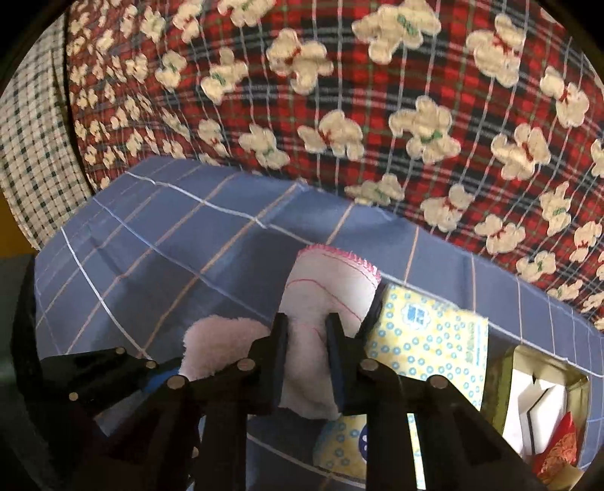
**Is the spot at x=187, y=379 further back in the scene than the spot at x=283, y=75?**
no

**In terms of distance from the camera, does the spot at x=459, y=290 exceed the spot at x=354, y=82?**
yes

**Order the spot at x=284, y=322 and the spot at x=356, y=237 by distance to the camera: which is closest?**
the spot at x=284, y=322

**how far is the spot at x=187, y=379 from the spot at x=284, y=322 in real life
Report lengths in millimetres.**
~55 millimetres

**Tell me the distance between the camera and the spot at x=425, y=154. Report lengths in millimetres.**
~199 millimetres

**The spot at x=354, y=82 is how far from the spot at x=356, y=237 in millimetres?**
~166 millimetres

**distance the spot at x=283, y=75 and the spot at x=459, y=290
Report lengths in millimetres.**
~301 millimetres

